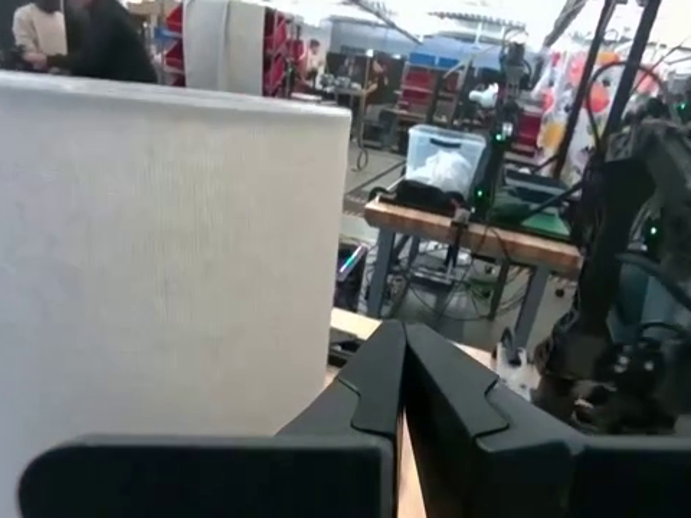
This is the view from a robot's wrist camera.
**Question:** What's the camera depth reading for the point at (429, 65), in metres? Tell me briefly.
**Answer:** Approximately 4.39m.

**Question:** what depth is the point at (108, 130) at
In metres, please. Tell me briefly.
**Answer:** Maybe 0.12m.

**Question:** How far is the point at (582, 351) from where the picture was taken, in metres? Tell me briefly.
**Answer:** The point at (582, 351) sits about 0.62m away.

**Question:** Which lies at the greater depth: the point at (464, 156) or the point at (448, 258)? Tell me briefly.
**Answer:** That's the point at (448, 258).

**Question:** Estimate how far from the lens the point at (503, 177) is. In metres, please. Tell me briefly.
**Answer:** It's about 1.85m away.

